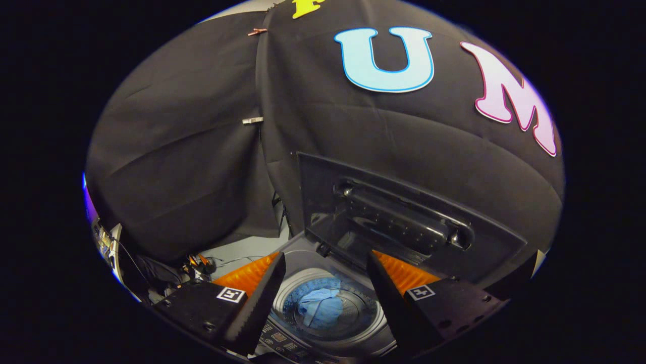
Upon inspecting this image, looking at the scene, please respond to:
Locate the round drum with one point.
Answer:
(363, 308)

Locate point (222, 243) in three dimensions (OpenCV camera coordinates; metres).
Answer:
(-0.838, 0.504, 1.063)

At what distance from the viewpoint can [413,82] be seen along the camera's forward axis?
305mm

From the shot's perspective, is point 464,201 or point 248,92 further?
point 248,92

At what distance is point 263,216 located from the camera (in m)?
1.090

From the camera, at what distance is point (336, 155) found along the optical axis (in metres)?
0.629

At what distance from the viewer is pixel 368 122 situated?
18.39 inches

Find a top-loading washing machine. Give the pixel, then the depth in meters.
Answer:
(303, 253), 0.318 meters

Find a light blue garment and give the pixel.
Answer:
(320, 306)

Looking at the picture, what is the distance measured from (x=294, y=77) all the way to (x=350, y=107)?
12.71 inches

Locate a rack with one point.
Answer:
(108,242)

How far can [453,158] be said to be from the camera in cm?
34.2

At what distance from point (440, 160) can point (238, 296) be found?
50.4cm

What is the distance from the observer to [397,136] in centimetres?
43.0

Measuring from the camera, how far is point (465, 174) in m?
0.334

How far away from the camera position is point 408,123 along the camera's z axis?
0.388 m

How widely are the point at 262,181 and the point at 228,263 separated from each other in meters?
0.790

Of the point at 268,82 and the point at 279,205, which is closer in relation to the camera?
the point at 268,82

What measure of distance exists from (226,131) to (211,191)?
388 millimetres

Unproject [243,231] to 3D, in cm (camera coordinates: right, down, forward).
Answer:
(-64.8, 37.6, 111.3)

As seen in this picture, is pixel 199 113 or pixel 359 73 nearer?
pixel 359 73
